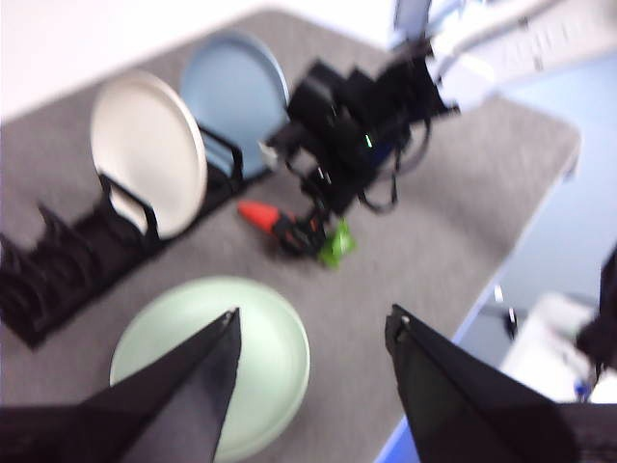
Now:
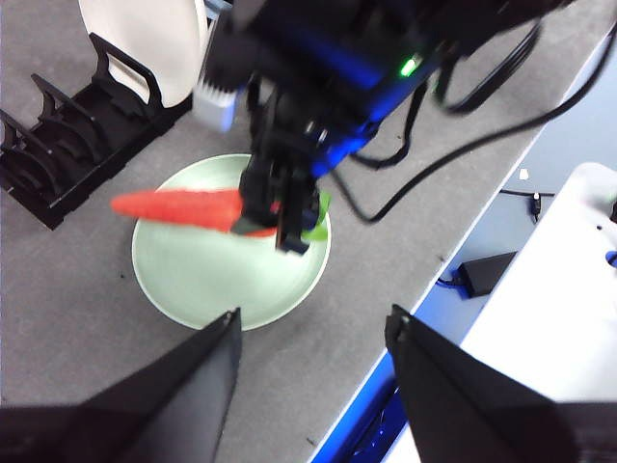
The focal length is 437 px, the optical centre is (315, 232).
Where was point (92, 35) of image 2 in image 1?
[98, 168]
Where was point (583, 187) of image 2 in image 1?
[549, 316]
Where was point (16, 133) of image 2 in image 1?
[13, 257]
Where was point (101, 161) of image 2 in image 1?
[92, 284]
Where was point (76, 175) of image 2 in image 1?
[65, 297]
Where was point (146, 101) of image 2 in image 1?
[141, 230]
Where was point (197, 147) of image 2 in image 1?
[185, 271]
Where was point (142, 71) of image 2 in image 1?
[141, 202]
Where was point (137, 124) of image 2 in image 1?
[131, 250]
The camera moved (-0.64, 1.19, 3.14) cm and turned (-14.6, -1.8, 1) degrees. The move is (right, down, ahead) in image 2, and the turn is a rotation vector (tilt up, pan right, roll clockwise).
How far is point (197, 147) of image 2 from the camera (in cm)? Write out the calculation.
Match in image 1: (185, 271)
Lens distortion: small
Corrected for the turn = (185, 271) rotated by (14.6, 1.8, -1) degrees = (198, 161)
Shift in y = 161 - 147 = 14 px
Pixels from centre = 161 - 232 = -71 px
Depth = (focal length * move down - pixels from centre * move ahead) / shift = (437 * 1.19 - (-71) * 3.14) / 14 = (520.03 - (-222.94)) / 14 = 742.97 / 14 = 53.1 cm
